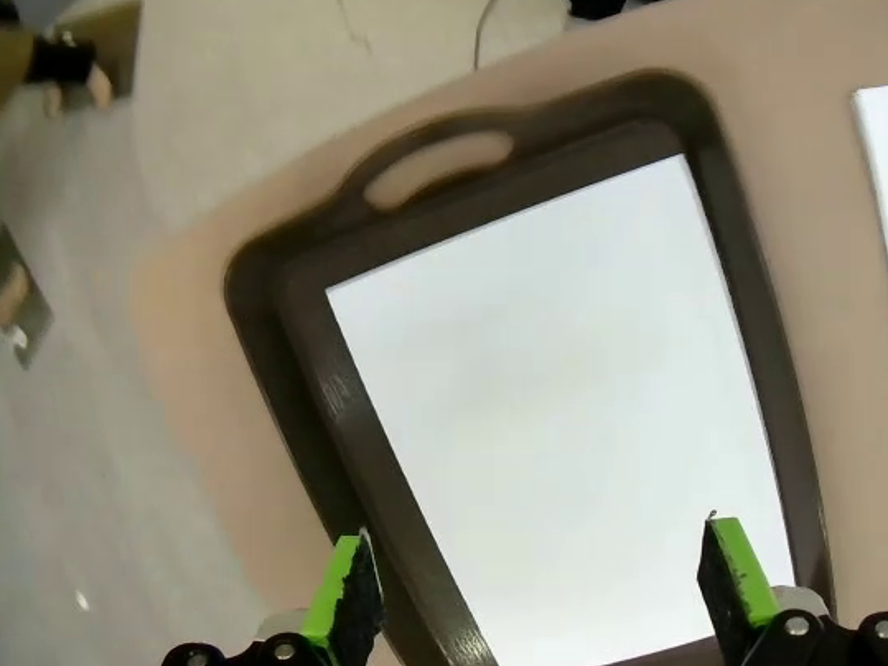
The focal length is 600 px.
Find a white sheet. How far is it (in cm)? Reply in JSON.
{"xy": [549, 356], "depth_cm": 32.7}
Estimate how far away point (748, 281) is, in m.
0.29
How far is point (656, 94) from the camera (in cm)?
26.7
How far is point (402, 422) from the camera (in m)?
0.35
